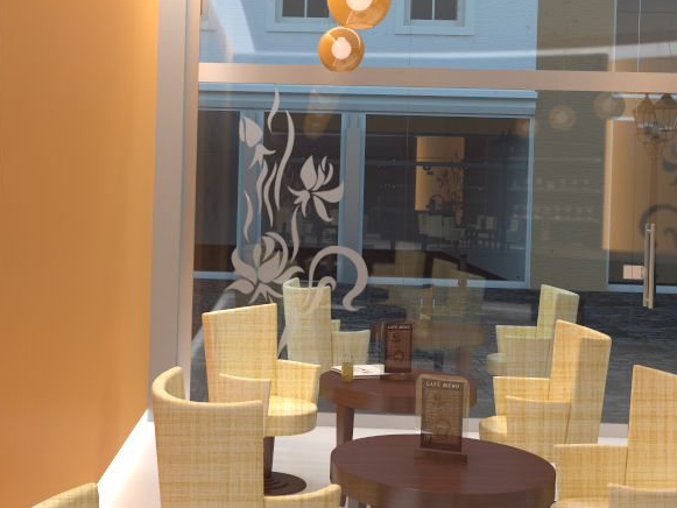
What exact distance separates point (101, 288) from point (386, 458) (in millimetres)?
2073

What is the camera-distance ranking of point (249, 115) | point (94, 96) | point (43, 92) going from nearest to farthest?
point (43, 92) < point (94, 96) < point (249, 115)

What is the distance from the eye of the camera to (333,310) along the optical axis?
763cm

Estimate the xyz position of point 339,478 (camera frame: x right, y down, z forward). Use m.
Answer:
(0.00, 0.85, 4.02)

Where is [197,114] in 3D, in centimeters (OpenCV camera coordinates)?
(-103, -102, 749)

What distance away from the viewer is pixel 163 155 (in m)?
7.42

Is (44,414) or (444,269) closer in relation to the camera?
(44,414)

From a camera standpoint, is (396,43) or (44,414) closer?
(44,414)

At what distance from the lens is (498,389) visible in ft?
20.1

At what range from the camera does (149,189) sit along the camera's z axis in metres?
7.23

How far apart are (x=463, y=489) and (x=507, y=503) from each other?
162mm

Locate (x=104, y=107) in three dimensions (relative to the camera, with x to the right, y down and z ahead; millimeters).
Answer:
(-1244, -776, 5382)

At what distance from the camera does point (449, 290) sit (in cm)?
766

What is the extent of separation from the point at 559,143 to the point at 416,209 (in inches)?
44.7

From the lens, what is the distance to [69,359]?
15.6ft

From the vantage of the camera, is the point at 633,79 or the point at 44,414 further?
the point at 633,79

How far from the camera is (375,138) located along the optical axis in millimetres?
7565

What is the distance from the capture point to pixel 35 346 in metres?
4.10

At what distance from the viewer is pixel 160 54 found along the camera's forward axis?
7369mm

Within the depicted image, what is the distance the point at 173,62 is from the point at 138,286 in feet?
5.58

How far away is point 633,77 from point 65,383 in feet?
15.8

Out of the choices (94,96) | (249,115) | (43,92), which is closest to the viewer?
(43,92)

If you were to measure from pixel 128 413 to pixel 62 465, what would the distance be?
195cm
